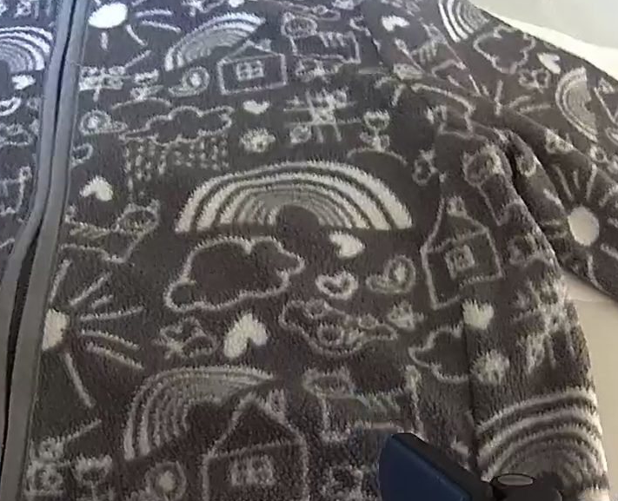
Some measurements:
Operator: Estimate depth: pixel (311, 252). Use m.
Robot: 0.221
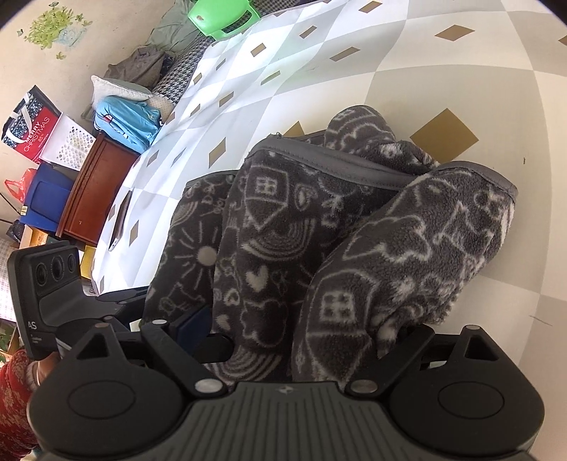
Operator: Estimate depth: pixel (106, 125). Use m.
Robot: 0.918
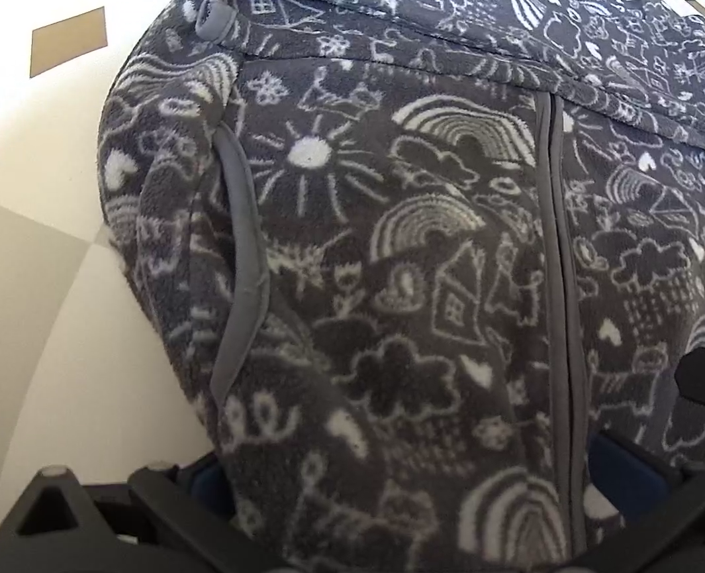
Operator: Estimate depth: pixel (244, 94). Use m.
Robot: 0.191
